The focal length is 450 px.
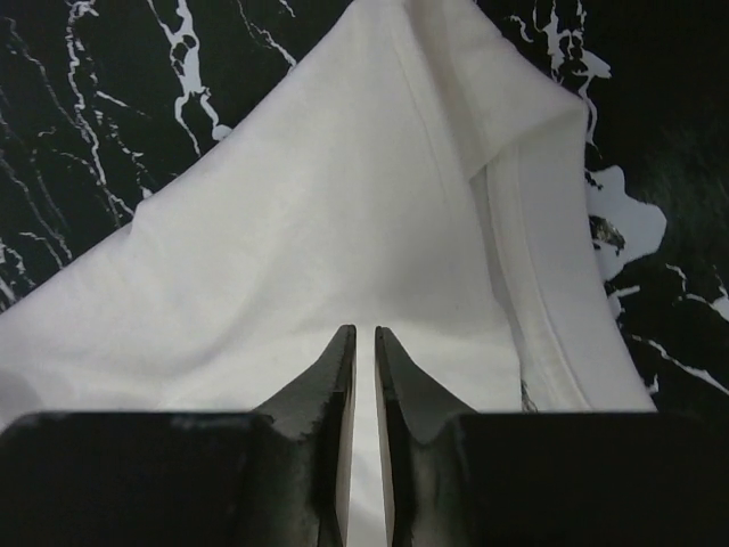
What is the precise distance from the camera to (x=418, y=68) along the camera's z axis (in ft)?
0.457

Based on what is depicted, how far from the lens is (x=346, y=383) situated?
113 mm

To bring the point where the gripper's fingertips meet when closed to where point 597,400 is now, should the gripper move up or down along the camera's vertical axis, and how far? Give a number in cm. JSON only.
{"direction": "down", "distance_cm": 2.4}

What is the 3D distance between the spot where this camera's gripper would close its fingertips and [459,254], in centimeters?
4.5

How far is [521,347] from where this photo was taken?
0.527 ft

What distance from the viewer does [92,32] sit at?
189 mm

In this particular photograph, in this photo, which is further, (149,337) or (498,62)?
(149,337)

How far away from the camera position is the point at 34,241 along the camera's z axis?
0.256m

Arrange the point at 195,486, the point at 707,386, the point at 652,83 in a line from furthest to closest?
the point at 707,386 → the point at 652,83 → the point at 195,486

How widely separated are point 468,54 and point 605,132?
0.154 feet

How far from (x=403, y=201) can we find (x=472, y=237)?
2.7 centimetres

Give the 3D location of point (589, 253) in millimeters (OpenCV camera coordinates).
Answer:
(71, -8, 143)

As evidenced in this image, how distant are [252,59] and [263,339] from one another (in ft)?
0.380

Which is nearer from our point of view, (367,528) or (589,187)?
(589,187)

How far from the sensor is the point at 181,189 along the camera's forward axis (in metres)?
0.192

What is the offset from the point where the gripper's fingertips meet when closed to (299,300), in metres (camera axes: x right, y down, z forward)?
(-0.028, -0.010, 0.041)

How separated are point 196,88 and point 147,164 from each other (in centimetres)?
4.7

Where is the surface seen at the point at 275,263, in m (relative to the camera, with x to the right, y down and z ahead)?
(-0.040, -0.006, 0.188)

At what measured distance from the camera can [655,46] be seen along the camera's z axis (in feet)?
0.394

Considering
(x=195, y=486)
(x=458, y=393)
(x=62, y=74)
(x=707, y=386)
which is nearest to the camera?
(x=195, y=486)

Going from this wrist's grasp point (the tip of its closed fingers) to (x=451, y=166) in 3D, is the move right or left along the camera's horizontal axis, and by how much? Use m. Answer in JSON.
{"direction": "right", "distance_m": 0.029}

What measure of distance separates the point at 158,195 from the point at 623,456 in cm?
20.6

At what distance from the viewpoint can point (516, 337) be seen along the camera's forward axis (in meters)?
0.160

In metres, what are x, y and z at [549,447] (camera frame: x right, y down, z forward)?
(0.013, 0.012, 0.033)

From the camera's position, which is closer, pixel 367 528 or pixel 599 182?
pixel 599 182

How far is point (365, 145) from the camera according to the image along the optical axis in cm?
15.6

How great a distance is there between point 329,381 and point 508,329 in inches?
3.42
